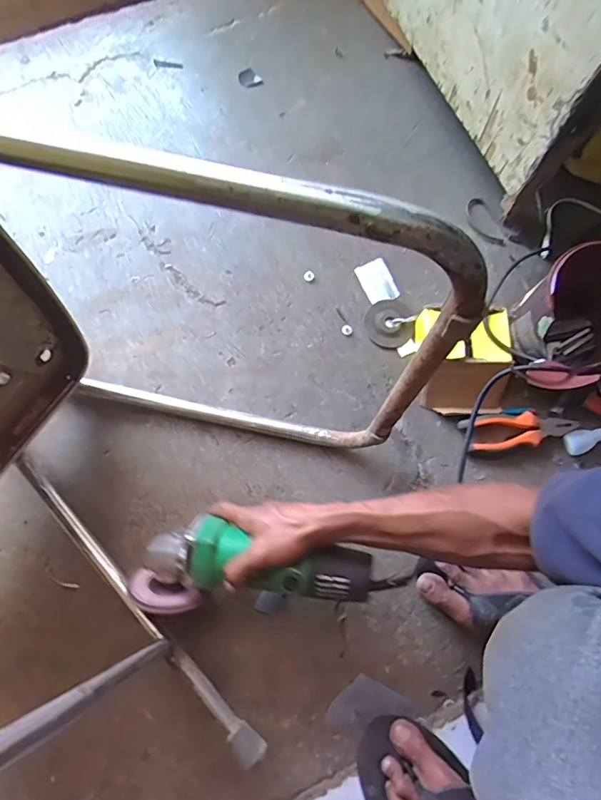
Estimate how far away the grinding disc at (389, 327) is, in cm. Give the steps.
Opposite edges: (363, 323), (413, 324)
Real size across the view ≈ 7.4 cm
Size in the image = √((413 − 363)² + (324 − 323)²) = 50 px
Focal length ≈ 460 px
Distance from the camera = focal length × real size ÷ size in the image = 460 × 7.4 ÷ 50 = 68.1 cm
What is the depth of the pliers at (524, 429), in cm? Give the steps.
Opposite edges: (472, 440), (579, 424)
Real size across the view ≈ 14.8 cm
Size in the image = √((579 − 472)² + (440 − 424)²) = 108 px
Distance from the camera = focal length × real size ÷ size in the image = 460 × 14.8 ÷ 108 = 63.0 cm
